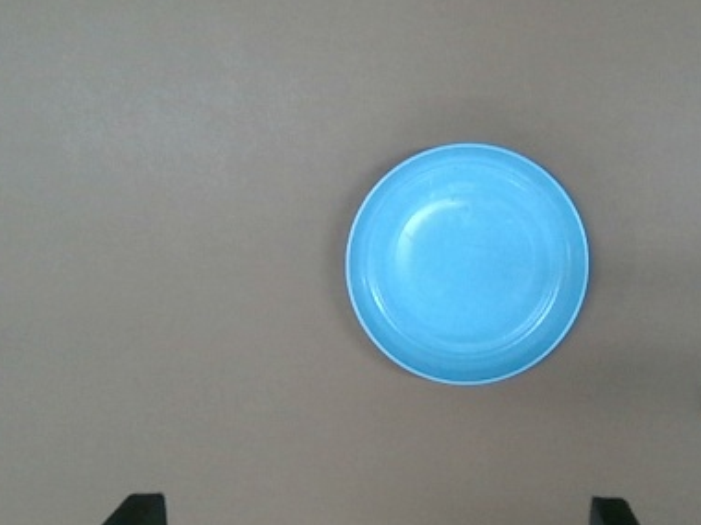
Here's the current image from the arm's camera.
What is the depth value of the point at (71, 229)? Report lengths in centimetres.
The depth is 62.9 cm.
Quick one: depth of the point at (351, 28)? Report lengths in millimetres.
Roughly 592 mm from the viewpoint.
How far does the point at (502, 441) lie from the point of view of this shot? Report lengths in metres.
I'd estimate 0.619 m.
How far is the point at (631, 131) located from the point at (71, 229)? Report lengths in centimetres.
~48.1 cm
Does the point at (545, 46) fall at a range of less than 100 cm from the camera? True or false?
true
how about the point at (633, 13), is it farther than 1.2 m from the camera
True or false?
false
